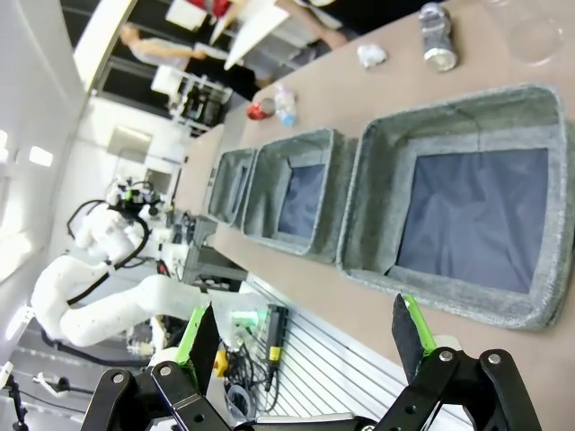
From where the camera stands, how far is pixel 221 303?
1004 millimetres

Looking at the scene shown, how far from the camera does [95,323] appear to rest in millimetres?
782

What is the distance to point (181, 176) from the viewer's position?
269.8cm

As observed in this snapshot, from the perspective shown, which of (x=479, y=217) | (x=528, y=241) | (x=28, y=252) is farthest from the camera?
(x=28, y=252)

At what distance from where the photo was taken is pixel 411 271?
410 mm

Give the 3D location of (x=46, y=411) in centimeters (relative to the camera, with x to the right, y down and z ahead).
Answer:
(-264.9, 207.8, 248.5)

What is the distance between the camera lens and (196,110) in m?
4.851

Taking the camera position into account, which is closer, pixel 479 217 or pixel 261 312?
pixel 479 217

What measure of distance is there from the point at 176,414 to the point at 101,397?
2.5 cm

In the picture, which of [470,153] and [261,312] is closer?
[470,153]

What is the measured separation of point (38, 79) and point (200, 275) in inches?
112.40

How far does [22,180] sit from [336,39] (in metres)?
3.916

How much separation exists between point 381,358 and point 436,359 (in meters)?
0.565

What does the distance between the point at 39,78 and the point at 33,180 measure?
1.515m

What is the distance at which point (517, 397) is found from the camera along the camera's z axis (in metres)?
0.067

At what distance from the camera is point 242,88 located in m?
3.382

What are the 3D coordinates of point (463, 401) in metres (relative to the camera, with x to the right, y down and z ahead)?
(0.059, 0.059, 0.087)

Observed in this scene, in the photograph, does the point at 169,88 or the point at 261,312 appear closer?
the point at 261,312

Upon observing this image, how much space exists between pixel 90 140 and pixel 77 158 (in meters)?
0.410

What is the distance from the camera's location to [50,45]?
2.490 m

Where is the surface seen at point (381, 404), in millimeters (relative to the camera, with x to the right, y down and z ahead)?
(187, 352, 557)

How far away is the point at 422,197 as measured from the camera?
1.389 ft

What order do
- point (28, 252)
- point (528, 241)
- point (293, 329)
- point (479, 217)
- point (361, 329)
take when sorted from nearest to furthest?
point (528, 241), point (479, 217), point (361, 329), point (293, 329), point (28, 252)
